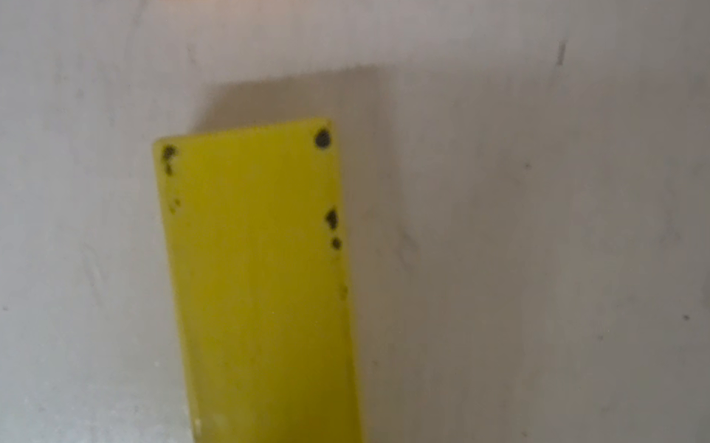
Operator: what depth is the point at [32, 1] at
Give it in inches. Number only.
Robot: 3.3
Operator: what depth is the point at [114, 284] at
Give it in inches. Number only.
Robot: 3.4
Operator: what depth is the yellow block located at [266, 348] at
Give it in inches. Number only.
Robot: 2.8
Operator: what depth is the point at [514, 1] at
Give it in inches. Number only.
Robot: 3.7
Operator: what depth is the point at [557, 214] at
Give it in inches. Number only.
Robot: 3.7
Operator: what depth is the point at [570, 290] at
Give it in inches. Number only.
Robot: 3.8
